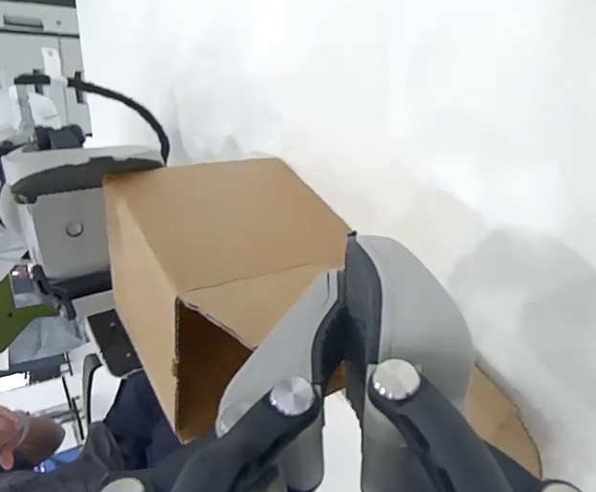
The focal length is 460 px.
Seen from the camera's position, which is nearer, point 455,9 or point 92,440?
point 455,9

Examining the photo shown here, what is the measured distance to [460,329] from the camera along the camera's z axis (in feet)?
0.297

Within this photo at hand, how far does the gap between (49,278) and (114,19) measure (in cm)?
29.8

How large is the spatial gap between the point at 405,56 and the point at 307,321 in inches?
3.72

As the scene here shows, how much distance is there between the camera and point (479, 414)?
132 mm

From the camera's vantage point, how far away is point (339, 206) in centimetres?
19.6

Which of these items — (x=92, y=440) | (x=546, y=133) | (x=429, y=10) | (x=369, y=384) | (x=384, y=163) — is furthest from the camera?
(x=92, y=440)

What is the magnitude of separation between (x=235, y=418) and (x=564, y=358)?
0.291 feet

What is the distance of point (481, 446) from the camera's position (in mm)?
69

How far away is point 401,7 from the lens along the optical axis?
14.4cm

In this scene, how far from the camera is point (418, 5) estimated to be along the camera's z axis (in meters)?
0.138

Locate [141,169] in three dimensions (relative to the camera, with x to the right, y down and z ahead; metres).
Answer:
(-0.067, -0.033, 0.203)

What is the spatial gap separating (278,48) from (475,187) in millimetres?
127

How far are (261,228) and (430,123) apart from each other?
7.5 cm

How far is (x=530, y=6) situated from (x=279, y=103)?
0.134 m

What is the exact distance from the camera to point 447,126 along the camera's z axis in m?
0.136

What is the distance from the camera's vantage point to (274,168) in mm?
220

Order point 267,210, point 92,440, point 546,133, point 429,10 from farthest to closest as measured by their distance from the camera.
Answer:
1. point 92,440
2. point 267,210
3. point 429,10
4. point 546,133

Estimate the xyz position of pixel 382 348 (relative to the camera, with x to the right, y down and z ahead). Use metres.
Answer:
(0.016, 0.020, 0.086)

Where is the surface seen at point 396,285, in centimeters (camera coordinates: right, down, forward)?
(2.0, 0.8, 9.6)

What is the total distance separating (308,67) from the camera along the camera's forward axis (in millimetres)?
197

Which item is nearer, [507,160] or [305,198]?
[507,160]

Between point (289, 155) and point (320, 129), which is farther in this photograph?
point (289, 155)
